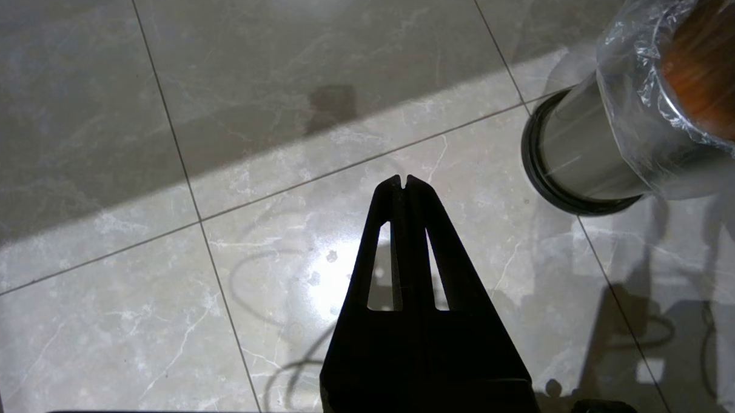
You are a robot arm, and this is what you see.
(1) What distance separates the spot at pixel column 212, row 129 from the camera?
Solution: About 70.4 centimeters from the camera.
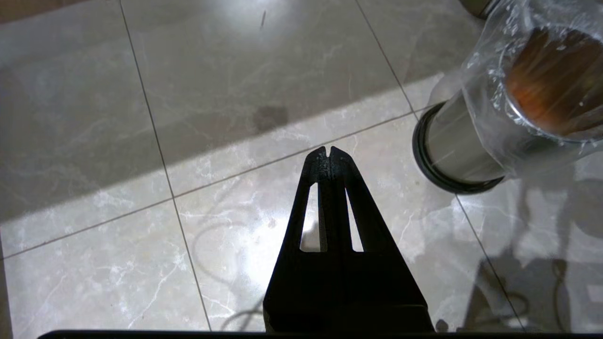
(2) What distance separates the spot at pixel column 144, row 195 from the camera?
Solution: About 69.4 centimeters from the camera.
